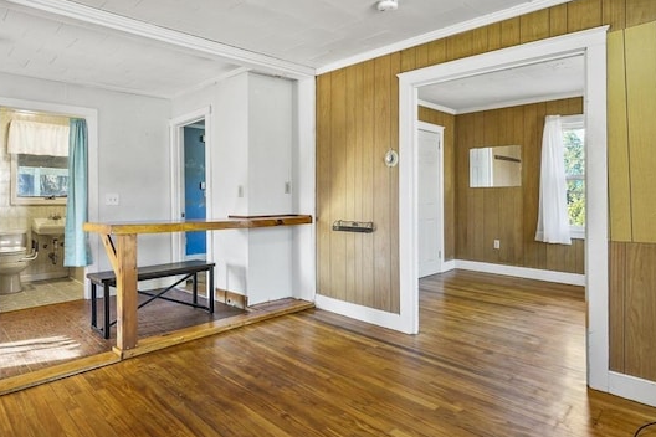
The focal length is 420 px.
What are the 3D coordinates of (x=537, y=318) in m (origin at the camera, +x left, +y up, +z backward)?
(-2.00, -0.95, -4.06)

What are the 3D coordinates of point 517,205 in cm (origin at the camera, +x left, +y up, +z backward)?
(-268, 19, -599)

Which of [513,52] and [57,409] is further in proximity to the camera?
[513,52]

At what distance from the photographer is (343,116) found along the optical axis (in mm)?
4052

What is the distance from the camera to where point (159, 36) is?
3.09 meters

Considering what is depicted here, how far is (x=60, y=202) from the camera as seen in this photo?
5.89 meters

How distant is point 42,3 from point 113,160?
8.34ft

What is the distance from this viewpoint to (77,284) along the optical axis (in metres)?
5.54

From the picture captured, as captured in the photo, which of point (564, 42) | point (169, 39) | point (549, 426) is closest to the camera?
point (549, 426)

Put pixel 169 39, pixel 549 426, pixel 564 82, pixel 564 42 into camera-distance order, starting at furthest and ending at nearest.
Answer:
pixel 564 82, pixel 169 39, pixel 564 42, pixel 549 426

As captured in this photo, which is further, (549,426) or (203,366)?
(203,366)

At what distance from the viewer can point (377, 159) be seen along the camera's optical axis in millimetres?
3793

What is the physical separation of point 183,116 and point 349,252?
269 cm

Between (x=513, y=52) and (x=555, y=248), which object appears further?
(x=555, y=248)

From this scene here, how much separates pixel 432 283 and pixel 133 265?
3.79m

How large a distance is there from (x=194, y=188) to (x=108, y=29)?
9.79ft

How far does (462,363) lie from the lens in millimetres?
2976

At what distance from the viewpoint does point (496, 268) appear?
6204 mm

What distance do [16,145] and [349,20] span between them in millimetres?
4869

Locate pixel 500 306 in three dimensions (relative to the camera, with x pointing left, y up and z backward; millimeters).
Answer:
(-1823, -927, -4497)

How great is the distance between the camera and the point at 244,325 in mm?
3780

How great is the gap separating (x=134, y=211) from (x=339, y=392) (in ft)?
12.1

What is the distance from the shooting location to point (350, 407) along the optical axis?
2.36 m
